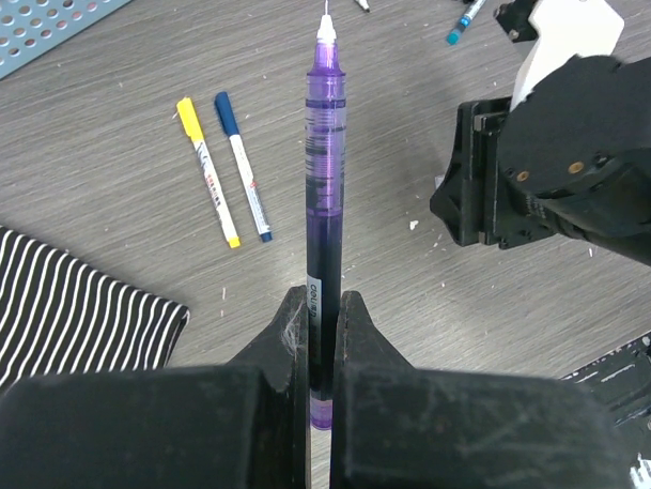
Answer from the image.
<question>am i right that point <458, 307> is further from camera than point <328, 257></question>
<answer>yes</answer>
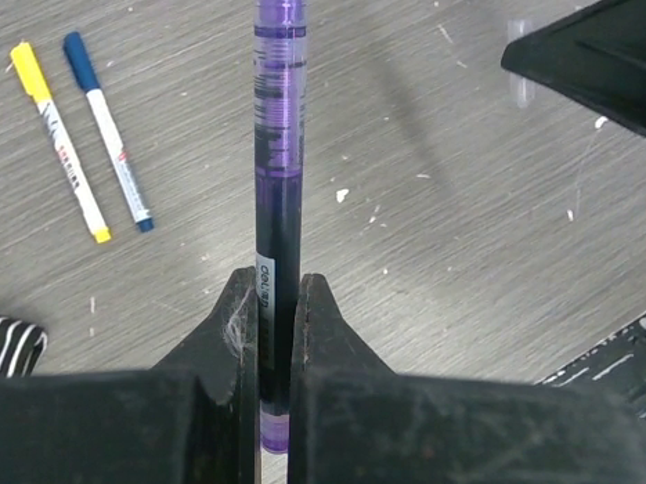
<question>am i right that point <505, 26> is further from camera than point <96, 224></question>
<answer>yes</answer>
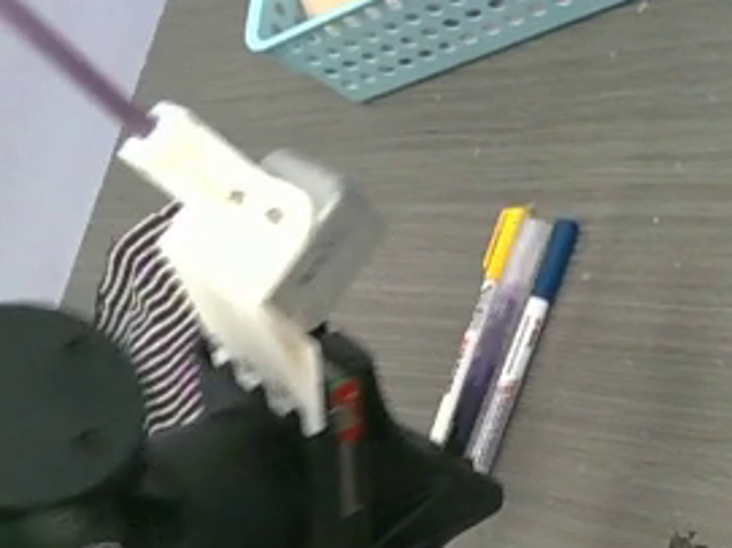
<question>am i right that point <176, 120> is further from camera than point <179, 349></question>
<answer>no</answer>
